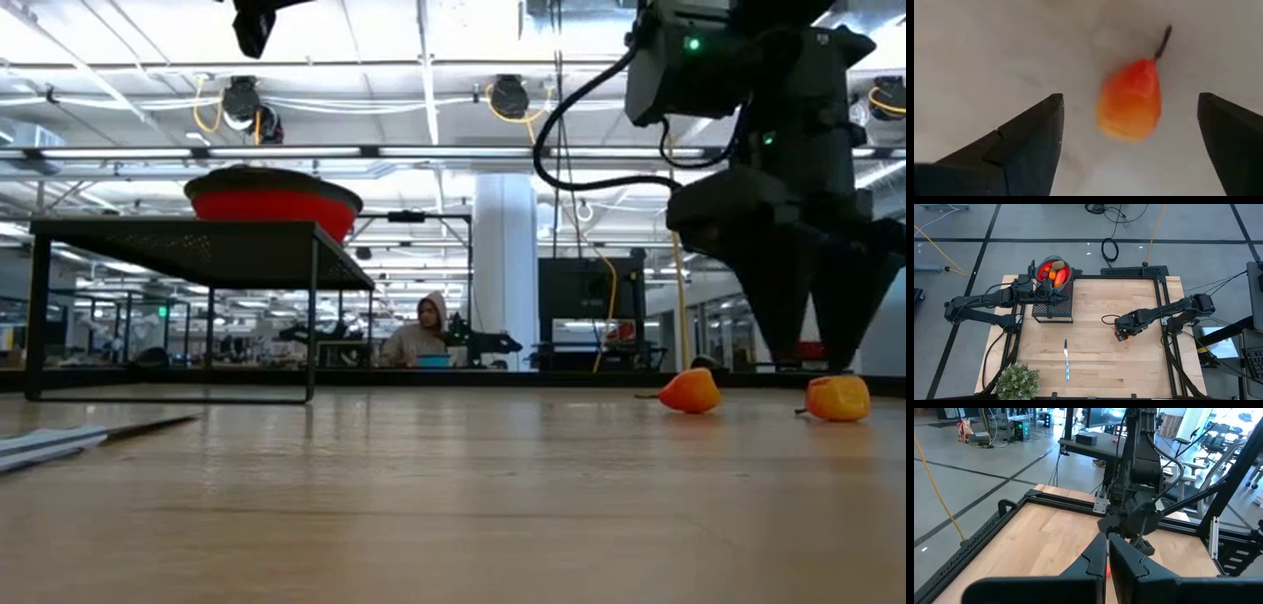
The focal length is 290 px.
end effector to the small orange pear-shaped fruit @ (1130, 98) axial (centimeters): 1.2
